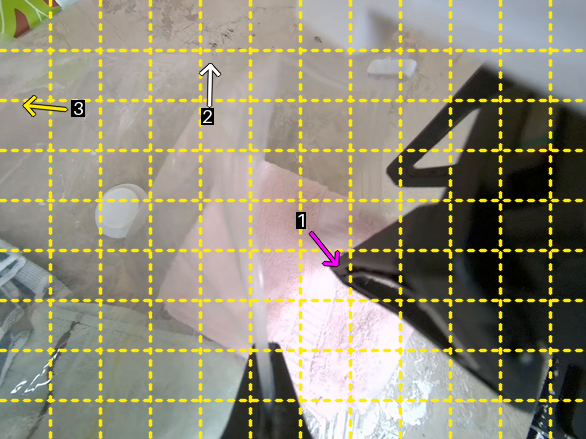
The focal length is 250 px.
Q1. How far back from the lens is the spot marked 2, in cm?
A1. 32.4 cm

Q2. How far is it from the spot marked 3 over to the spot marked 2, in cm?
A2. 23.5 cm

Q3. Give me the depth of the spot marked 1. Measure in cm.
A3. 12.8 cm

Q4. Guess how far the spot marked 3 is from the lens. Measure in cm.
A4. 28.2 cm

